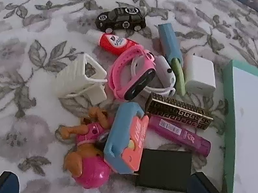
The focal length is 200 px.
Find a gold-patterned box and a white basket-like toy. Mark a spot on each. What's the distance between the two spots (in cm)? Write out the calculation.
Gold-patterned box: pixel (179, 111), depth ≈ 20.7 cm
White basket-like toy: pixel (82, 80), depth ≈ 18.6 cm
Difference in the image plane ≈ 10.7 cm
Depth difference = 20.7 - 18.6 = 2.1 cm
Distance = √(difference in the image plane² + depth difference²) = √(10.7² + 2.1²) = 10.9 cm
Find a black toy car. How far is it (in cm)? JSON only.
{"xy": [121, 17], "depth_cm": 25.7}
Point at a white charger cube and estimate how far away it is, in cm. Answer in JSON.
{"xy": [200, 76], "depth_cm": 22.0}
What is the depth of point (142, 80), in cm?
20.5
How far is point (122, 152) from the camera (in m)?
0.160
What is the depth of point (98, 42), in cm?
25.2
